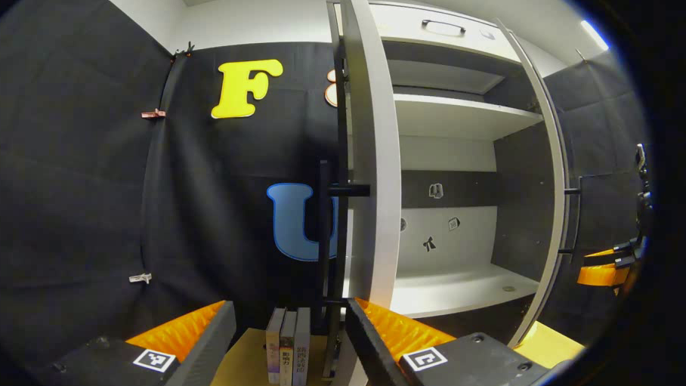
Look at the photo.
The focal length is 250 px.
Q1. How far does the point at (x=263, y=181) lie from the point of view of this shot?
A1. Somewhere near 813 millimeters.

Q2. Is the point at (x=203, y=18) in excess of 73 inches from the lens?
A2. no

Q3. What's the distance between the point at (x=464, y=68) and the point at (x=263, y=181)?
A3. 772 millimeters

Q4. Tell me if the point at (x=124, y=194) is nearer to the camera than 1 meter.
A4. yes

